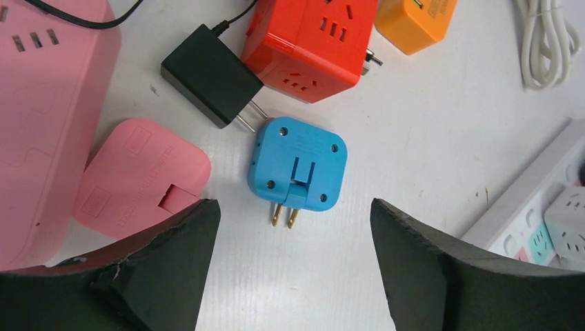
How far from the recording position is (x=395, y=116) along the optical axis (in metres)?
0.263

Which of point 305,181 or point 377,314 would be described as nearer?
point 305,181

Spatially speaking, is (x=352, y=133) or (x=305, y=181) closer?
(x=305, y=181)

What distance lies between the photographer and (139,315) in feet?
0.252

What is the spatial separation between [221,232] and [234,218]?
0.012 metres

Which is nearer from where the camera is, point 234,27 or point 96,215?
point 96,215

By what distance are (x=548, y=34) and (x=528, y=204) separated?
0.178 meters

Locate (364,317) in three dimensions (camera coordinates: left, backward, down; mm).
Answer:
(-56, -246, 123)

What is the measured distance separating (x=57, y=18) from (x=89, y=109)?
4.1 centimetres

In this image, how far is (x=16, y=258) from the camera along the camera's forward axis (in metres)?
0.122

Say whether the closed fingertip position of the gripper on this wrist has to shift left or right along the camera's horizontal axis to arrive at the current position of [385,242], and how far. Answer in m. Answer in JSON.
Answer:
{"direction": "right", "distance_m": 0.038}

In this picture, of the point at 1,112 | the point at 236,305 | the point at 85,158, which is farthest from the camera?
the point at 236,305

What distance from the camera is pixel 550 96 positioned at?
0.378 m

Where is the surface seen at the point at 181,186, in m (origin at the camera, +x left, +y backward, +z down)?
(0.067, -0.174, 0.010)

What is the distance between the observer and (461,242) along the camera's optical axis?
0.287 ft

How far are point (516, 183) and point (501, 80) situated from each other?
116mm

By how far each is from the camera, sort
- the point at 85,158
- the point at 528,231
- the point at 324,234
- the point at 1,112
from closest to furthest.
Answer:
1. the point at 1,112
2. the point at 85,158
3. the point at 324,234
4. the point at 528,231

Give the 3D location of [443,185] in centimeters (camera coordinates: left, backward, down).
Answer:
(-14.2, -28.8, 1.6)

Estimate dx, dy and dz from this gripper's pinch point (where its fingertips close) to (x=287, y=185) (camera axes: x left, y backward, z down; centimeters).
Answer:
(0.5, -5.1, -0.8)

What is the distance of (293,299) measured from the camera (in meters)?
0.218

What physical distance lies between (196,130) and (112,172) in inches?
2.12

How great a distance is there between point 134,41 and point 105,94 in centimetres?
3.7

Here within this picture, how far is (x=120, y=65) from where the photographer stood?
17.3cm

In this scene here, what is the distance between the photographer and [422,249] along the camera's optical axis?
0.086 m

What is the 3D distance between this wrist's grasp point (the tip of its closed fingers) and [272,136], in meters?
0.064

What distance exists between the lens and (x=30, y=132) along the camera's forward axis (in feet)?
0.414

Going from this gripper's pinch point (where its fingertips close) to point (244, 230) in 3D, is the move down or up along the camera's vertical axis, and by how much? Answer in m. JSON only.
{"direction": "down", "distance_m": 0.023}
